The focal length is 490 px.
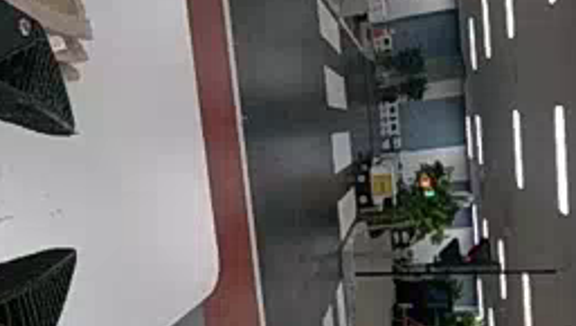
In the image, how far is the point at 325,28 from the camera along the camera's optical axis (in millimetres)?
7160

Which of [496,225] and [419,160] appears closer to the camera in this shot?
[496,225]

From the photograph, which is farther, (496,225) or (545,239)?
(496,225)

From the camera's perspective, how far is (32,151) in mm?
315

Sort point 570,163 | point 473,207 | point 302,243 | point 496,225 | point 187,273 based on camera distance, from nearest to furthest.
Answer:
point 187,273
point 302,243
point 570,163
point 496,225
point 473,207

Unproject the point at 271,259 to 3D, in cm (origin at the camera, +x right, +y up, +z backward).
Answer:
(-13.3, -72.4, -362.1)

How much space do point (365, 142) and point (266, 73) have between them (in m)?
7.084

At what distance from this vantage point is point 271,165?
3.853m

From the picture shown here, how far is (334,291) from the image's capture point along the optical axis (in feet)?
19.380

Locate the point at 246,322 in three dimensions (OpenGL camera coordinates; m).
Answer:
(-0.267, -1.012, -3.030)

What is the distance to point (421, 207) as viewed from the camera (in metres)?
9.020

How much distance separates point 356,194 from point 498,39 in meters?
3.851

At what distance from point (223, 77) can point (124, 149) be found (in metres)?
2.693

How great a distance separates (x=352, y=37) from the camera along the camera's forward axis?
10.490 meters

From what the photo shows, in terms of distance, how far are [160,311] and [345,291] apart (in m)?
6.452

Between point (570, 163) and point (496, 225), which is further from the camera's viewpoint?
point (496, 225)

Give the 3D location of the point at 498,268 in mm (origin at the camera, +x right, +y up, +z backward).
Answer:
(2635, -1343, -6324)

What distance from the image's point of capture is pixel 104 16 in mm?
424

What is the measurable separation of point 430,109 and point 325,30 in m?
8.479

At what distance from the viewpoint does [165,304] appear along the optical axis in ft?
1.506

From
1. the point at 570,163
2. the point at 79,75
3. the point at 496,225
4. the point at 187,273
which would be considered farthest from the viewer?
the point at 496,225

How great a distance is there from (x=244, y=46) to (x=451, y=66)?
39.615 ft

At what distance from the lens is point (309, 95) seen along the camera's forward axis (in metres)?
5.605
